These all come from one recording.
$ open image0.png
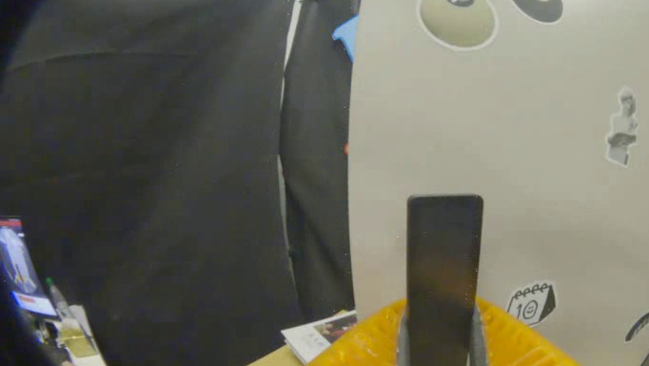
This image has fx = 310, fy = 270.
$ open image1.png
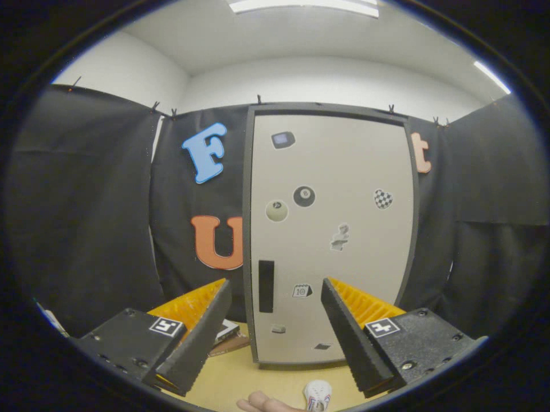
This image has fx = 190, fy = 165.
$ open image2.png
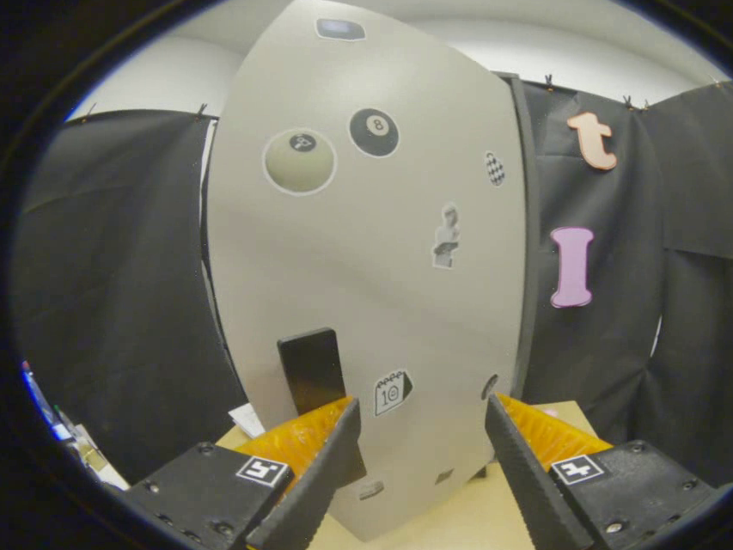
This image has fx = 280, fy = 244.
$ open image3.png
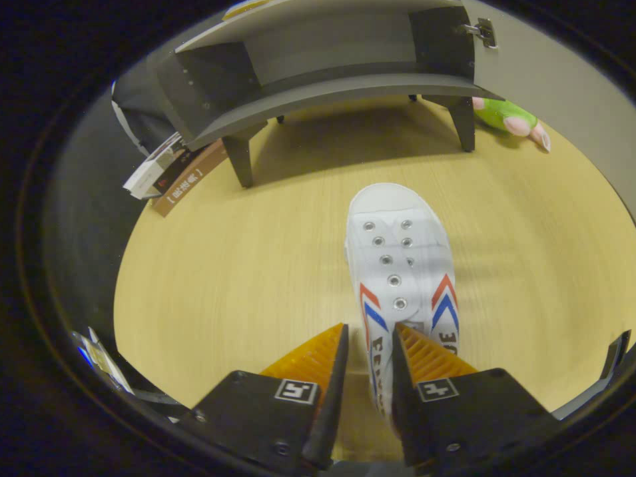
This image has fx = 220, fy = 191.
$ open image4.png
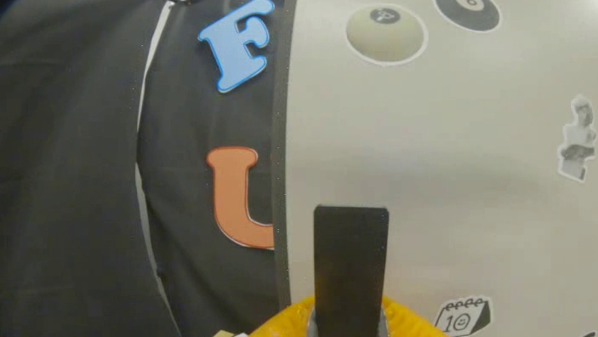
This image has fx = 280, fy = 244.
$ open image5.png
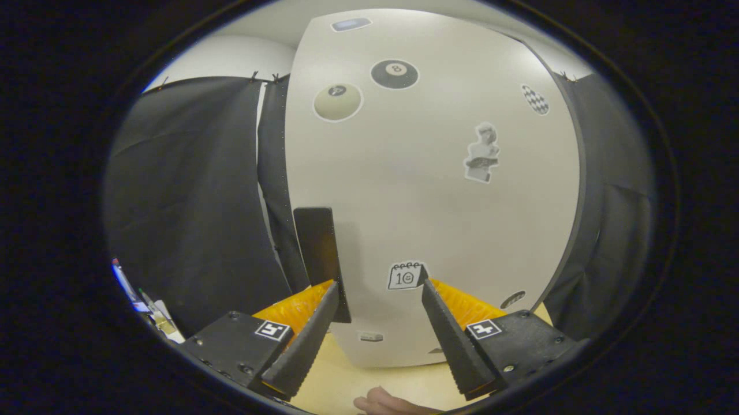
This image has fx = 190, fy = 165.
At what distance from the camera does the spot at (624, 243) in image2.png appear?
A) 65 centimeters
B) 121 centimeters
A)

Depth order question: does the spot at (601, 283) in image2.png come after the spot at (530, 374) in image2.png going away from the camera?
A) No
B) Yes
A)

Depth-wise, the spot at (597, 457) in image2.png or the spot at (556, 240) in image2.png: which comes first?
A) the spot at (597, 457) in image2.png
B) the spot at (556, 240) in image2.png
A)

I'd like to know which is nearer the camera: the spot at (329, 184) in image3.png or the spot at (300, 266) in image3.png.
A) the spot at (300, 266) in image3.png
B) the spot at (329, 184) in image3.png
A)

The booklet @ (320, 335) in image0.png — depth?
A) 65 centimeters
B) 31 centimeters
A)

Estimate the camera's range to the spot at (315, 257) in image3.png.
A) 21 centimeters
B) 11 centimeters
A)

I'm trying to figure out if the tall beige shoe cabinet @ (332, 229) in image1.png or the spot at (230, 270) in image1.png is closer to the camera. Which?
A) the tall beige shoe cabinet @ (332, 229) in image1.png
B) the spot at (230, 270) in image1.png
A)

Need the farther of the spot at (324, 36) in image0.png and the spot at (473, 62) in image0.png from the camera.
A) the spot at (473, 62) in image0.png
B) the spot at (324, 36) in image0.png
B)

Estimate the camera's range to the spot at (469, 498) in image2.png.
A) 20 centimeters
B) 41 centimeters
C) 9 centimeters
B)

